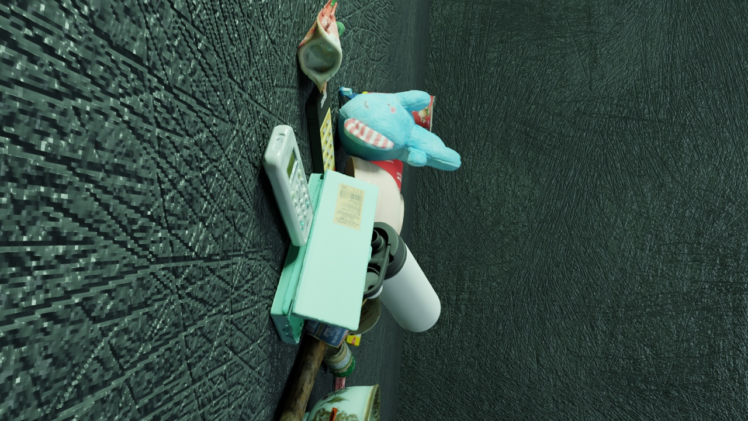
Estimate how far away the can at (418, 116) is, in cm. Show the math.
Opposite edges: (362, 93), (434, 101)
Real size ≈ 12.3 cm
Size in pixels = sqrt((434 - 362)^2 + (101 - 93)^2) = 72 px
Focal length ≈ 540 px
Depth = focal length * real size / size in pixels = 540 * 12.3 / 72 = 92.2 cm
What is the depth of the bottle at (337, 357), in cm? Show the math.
Opposite edges: (329, 346), (345, 377)
Real size ≈ 4.9 cm
Size in pixels = sqrt((345 - 329)^2 + (377 - 346)^2) = 35 px
Depth = focal length * real size / size in pixels = 540 * 4.9 / 35 = 75.6 cm
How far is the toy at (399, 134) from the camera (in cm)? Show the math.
Opposite edges: (343, 147), (460, 155)
Real size ≈ 16.0 cm
Size in pixels = sqrt((460 - 343)^2 + (155 - 147)^2) = 117 px
Depth = focal length * real size / size in pixels = 540 * 16.0 / 117 = 73.8 cm
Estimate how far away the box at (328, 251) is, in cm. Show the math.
Opposite edges: (328, 170), (299, 340)
Real size ≈ 18.4 cm
Size in pixels = sqrt((328 - 299)^2 + (340 - 170)^2) = 172 px
Depth = focal length * real size / size in pixels = 540 * 18.4 / 172 = 57.8 cm
